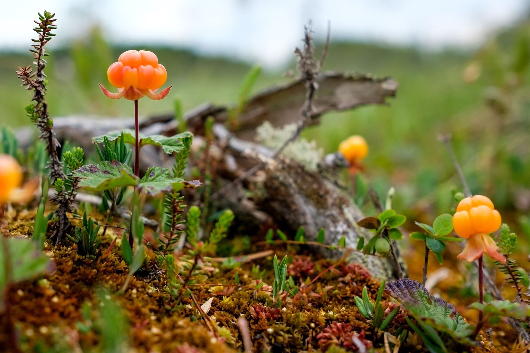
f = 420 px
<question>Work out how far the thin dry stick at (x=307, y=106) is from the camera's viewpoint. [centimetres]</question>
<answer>It's about 18.2 cm away.</answer>
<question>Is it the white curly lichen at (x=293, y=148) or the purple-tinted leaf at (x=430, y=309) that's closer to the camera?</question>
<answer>The purple-tinted leaf, it seems.</answer>
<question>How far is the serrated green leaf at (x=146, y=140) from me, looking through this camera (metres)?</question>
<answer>0.135 m or so.</answer>
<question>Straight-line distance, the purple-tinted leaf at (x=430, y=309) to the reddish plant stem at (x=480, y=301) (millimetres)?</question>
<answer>That's roughly 14 mm.</answer>
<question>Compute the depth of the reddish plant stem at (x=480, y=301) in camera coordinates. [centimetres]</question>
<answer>Depth: 12.4 cm.</answer>
